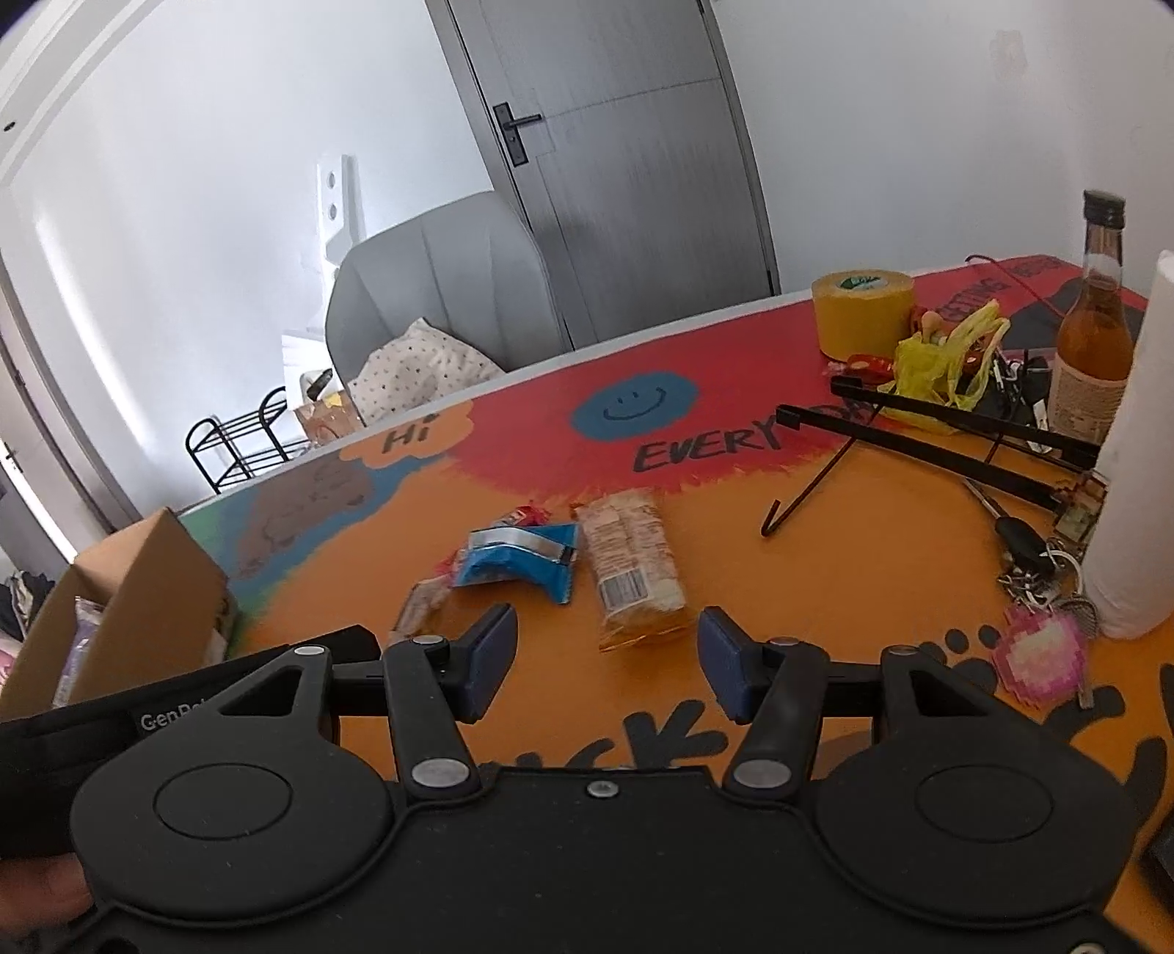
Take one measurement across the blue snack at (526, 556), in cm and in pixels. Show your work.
True size ≈ 5.5 cm
Opposite edges: (467, 546), (571, 564)
Size in the image = sqrt((571 - 467)^2 + (564 - 546)^2) = 106 px
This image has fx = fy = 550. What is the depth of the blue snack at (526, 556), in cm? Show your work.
Distance = focal length * true size / size in the image = 550 * 5.5 / 106 = 28.5 cm
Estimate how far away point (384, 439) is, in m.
0.496
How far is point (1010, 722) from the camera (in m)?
0.056
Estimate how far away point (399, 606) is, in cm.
30.0
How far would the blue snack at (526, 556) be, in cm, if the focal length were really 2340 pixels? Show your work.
Distance = focal length * true size / size in the image = 2340 * 5.5 / 106 = 121.4 cm
